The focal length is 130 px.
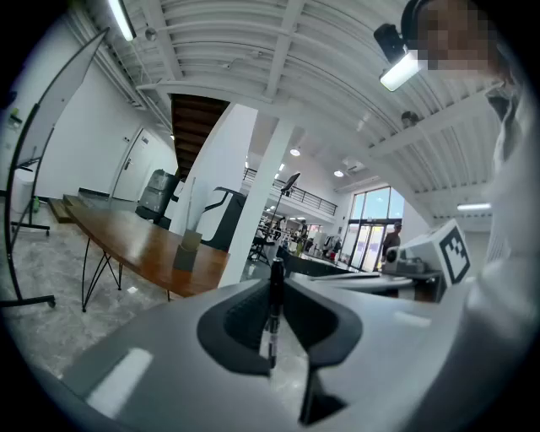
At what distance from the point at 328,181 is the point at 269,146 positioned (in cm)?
711.2

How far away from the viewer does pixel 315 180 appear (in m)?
7.338

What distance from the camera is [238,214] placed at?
174.7 cm

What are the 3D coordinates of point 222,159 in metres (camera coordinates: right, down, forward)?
(-0.907, -1.040, 2.124)

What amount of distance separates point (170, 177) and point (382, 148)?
12.955 ft

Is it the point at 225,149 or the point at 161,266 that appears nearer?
the point at 161,266

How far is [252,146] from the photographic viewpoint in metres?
6.619

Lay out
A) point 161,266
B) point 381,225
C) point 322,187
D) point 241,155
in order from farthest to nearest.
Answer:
point 322,187 → point 381,225 → point 241,155 → point 161,266

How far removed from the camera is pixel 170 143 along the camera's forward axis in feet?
10.917

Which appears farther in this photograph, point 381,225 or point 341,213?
point 341,213

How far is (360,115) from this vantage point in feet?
4.258

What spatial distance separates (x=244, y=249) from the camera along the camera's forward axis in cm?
132.4

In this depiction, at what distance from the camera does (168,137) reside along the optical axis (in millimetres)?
3129

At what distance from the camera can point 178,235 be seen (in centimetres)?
83.4

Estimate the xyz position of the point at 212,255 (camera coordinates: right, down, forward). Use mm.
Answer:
(-389, 255, 764)

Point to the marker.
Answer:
(272, 316)

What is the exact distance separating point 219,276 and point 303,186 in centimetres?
729.5

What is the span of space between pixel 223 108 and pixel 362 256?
770.2cm
